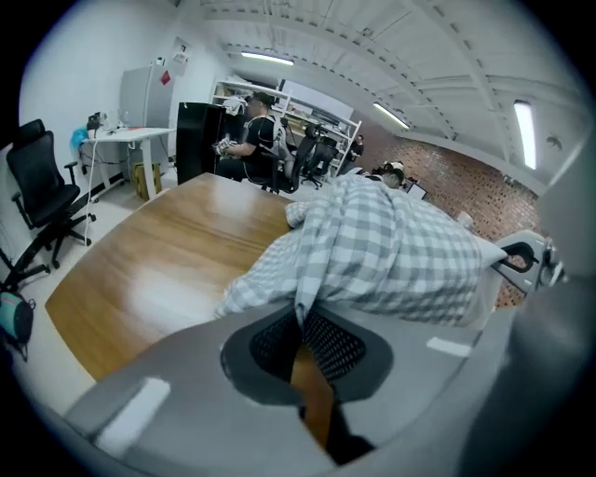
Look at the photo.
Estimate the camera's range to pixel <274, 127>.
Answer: Depth: 3.5 ft.
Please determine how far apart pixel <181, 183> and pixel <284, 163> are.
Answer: ~3.9 ft
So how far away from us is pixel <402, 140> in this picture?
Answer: Approximately 10.6 ft.
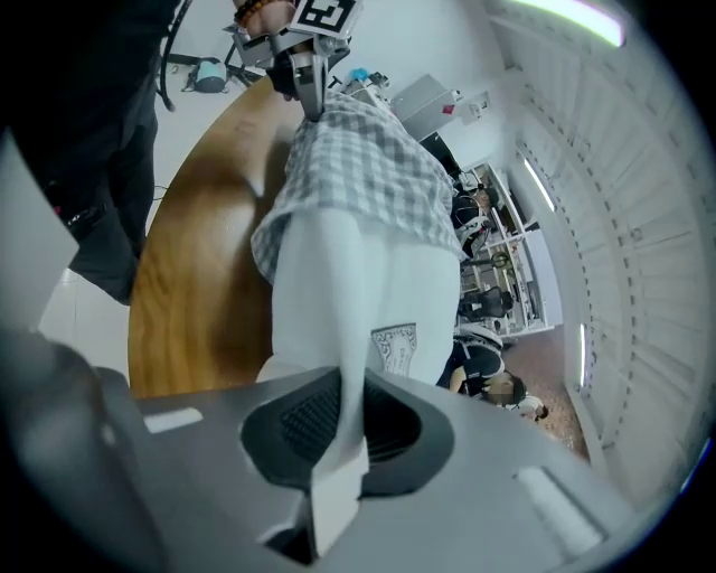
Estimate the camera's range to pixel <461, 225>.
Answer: Depth: 3.9 ft.
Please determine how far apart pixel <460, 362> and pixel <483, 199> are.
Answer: ~4.5 ft
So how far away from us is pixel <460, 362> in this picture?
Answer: Approximately 3.7 ft.
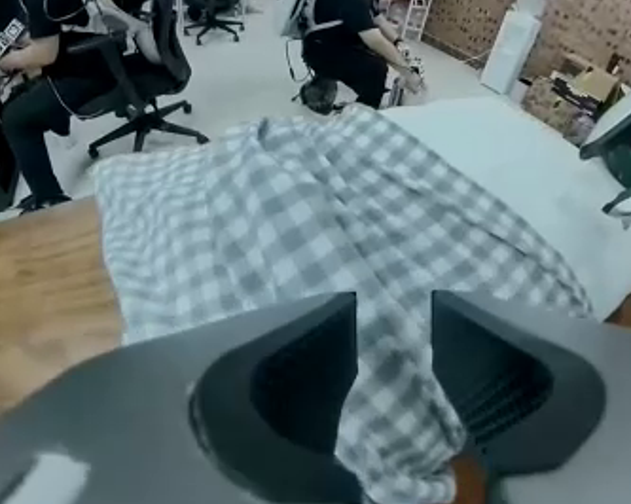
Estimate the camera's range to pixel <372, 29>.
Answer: Depth: 3.5 ft.
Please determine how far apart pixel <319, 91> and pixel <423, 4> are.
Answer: ~7.5 ft
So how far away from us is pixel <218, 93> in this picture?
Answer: Approximately 5.7 ft.
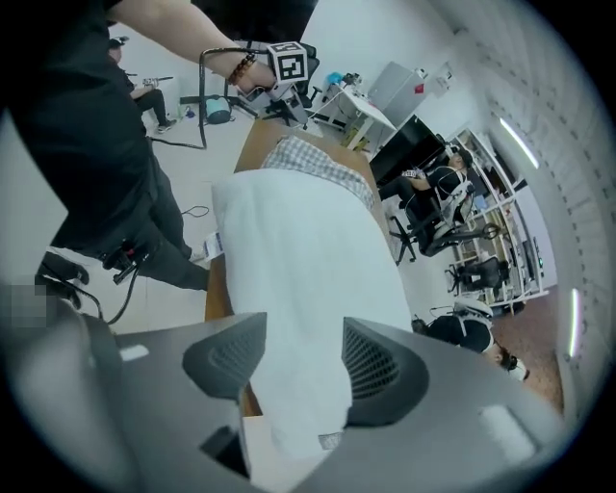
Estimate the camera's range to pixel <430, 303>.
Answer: Depth: 5.1 ft.
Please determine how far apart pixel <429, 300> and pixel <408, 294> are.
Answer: ~1.8 ft
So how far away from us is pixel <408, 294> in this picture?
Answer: Approximately 4.7 ft.
